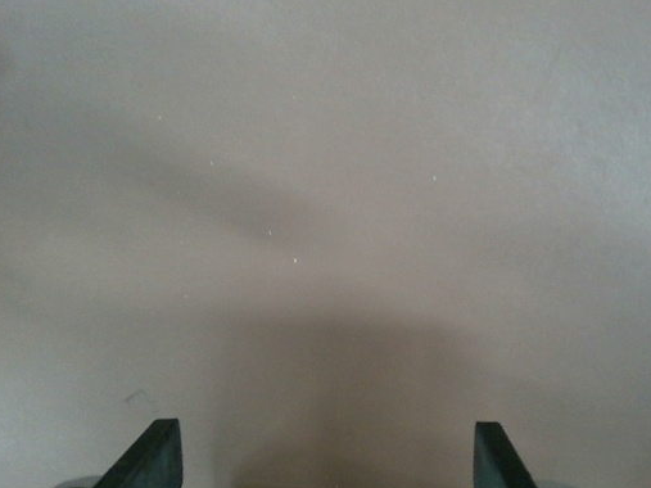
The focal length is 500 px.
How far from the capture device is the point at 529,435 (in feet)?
1.239

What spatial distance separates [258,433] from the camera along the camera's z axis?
398 millimetres

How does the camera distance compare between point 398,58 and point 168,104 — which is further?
point 168,104

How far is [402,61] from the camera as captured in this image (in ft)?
1.005

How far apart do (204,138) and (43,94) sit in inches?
4.19

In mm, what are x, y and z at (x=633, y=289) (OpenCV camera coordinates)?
(218, 32, 335)

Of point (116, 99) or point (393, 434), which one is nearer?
point (116, 99)

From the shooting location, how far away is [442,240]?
0.338 metres

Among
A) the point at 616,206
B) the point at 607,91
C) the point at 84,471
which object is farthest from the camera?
the point at 84,471

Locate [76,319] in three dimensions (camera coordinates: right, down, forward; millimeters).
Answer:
(-186, 57, 382)

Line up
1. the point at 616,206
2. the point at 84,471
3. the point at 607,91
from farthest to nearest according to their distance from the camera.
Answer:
the point at 84,471
the point at 616,206
the point at 607,91

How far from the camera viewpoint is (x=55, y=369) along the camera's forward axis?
1.302 ft

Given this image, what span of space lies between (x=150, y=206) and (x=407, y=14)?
208 millimetres

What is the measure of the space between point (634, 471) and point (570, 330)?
5.73 inches

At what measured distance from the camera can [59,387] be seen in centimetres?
40.2

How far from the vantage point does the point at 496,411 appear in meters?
0.374

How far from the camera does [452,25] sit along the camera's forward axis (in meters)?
0.298

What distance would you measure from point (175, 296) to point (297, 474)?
180 millimetres

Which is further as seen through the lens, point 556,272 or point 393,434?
point 393,434

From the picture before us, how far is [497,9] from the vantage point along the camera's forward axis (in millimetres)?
293

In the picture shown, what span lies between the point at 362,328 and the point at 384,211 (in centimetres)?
8.9

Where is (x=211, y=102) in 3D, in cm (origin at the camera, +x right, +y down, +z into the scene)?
(-7.2, -9.0, 32.5)

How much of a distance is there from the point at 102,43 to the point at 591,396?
42.0 centimetres
